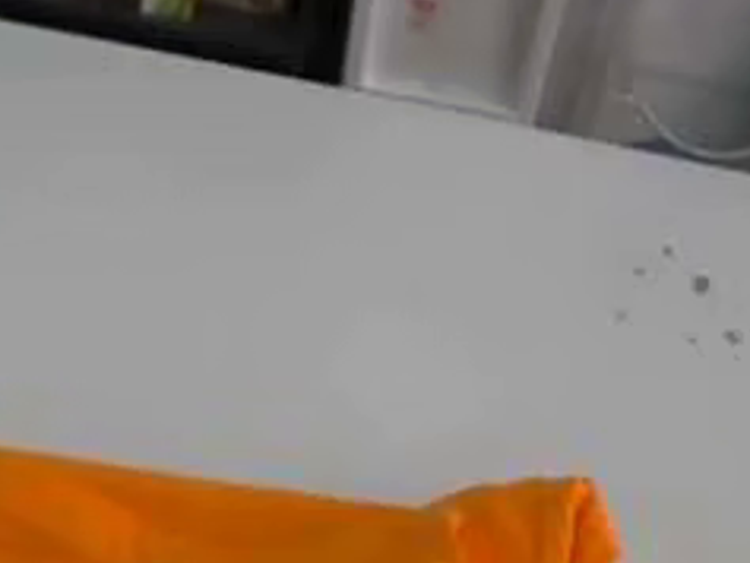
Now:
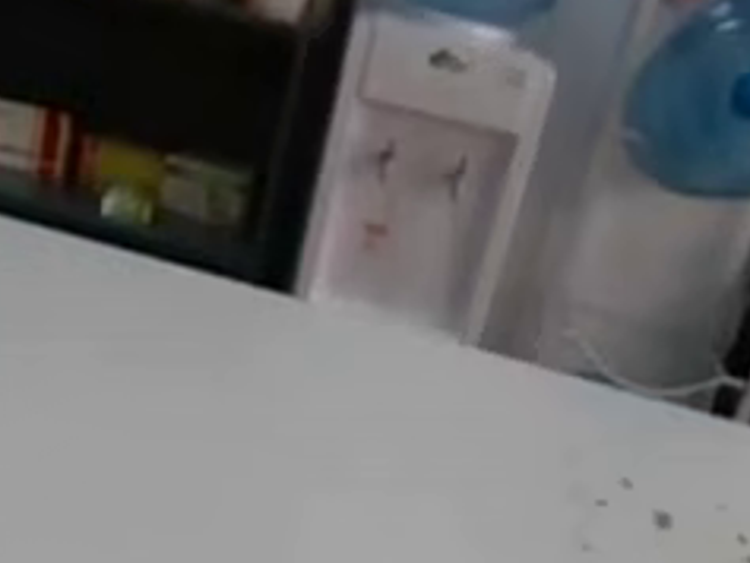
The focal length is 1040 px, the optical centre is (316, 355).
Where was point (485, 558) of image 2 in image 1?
[521, 332]
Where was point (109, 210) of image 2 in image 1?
[149, 8]
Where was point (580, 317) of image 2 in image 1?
[642, 81]
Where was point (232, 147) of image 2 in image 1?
out of view
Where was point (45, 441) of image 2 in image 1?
[92, 249]
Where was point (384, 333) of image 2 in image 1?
[422, 117]
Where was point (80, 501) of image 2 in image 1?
[129, 304]
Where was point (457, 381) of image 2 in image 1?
[496, 160]
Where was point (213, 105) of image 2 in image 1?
out of view
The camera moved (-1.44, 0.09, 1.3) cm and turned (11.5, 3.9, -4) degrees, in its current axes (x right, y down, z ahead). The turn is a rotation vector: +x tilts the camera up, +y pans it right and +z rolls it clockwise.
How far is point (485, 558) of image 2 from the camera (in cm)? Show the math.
Match in image 1: (521, 332)
Lens distortion: small
Corrected for the turn = (521, 332) rotated by (-11.5, -3.9, 4) degrees = (445, 554)
Shift in x = 445 - 485 = -40 px
Pixels from centre = 445 - 316 = 129 px
Depth = (focal length * move right - pixels from centre * move ahead) / shift = (1040 * (-1.44) - 129 * 1.3) / (-40) = (-1497.6 - 167.7) / (-40) = -1665.3 / (-40) = 41.6 cm
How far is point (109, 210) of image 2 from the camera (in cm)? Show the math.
Match in image 1: (149, 8)
Lens distortion: small
Corrected for the turn = (149, 8) rotated by (-11.5, -3.9, 4) degrees = (102, 213)
Shift in x = 102 - 109 = -7 px, too small to triangulate
Depth by eye: about 172.1 cm
